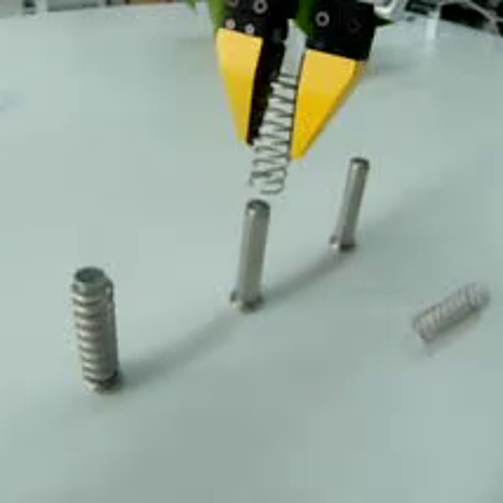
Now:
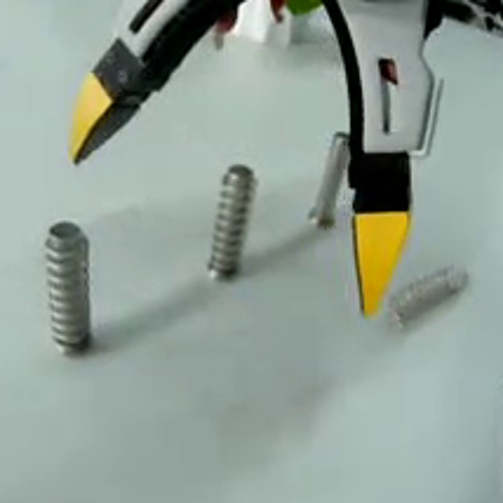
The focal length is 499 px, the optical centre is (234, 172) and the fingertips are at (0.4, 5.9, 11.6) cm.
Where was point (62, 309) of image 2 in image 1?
[90, 349]
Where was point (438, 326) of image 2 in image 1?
[460, 344]
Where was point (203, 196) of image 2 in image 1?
[225, 229]
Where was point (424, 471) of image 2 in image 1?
[444, 487]
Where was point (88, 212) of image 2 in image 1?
[112, 252]
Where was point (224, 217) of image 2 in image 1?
[245, 249]
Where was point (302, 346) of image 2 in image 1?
[326, 371]
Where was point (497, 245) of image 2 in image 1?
out of view
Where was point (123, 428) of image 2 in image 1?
[152, 460]
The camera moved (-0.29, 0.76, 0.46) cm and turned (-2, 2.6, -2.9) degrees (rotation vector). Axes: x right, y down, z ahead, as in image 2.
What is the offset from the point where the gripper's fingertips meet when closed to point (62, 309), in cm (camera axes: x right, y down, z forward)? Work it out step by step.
In image 1: (90, 349)
Lens distortion: too large to triangulate
Estimated depth ≈ 17.1 cm
Right of the camera ≈ -6.3 cm
Down from the camera ≈ 5.0 cm
From the fingertips = (right, down, depth) - fingertips = (-6.3, 5.0, 17.1) - (0.4, 5.9, 11.6) = (-6.7, -0.9, 5.5) cm
Would closing now pinch that exact spot? no
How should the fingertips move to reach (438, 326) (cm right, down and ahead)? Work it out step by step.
In image 1: (460, 344)
Lens distortion: too large to triangulate
Estimated depth ≈ 22.9 cm
Right of the camera ≈ 10.3 cm
Down from the camera ≈ 7.8 cm
From the fingertips = (right, down, depth) - fingertips = (10.3, 7.8, 22.9) - (0.4, 5.9, 11.6) = (9.9, 1.9, 11.3) cm
Would closing now pinch that exact spot? no
